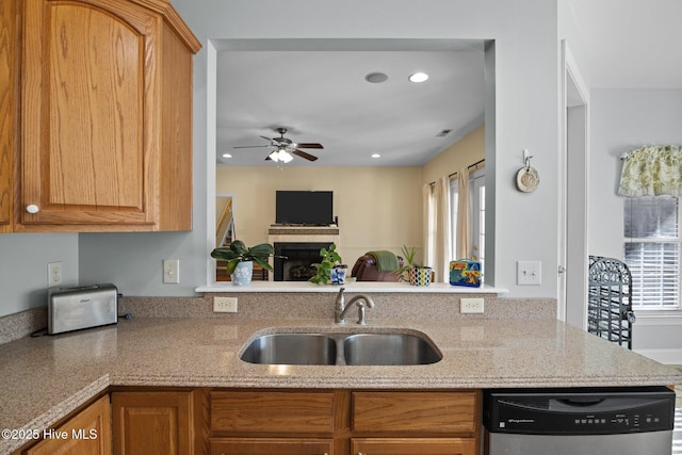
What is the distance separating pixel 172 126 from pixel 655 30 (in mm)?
3173

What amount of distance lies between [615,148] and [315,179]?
189 inches

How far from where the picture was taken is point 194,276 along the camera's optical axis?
5.83 ft

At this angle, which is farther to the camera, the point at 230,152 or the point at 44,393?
the point at 230,152

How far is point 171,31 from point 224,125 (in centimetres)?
286

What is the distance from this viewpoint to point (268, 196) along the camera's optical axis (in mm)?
7176

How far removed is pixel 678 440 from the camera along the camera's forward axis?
2291 millimetres

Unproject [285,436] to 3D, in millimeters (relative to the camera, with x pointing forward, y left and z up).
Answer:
(1152, 176, -655)

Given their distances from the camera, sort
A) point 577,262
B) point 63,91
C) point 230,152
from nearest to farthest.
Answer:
point 63,91, point 577,262, point 230,152

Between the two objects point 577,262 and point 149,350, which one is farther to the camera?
point 577,262

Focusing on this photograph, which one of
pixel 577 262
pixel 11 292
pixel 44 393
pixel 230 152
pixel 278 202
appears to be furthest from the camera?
pixel 278 202

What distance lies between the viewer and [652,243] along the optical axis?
354cm

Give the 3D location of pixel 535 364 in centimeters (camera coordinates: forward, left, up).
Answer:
(120, -64, -45)

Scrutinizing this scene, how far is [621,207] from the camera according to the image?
3484 mm

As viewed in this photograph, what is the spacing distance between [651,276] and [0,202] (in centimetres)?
476

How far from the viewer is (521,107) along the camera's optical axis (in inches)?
69.9

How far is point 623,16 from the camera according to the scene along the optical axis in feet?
7.72

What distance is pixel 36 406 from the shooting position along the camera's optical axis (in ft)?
2.96

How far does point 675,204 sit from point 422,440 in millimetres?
3894

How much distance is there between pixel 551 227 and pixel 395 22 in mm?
1240

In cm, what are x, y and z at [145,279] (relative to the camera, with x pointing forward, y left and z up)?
(178, 95, -25)

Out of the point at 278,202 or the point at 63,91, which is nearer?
the point at 63,91

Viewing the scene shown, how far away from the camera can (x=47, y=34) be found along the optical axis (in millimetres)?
1191
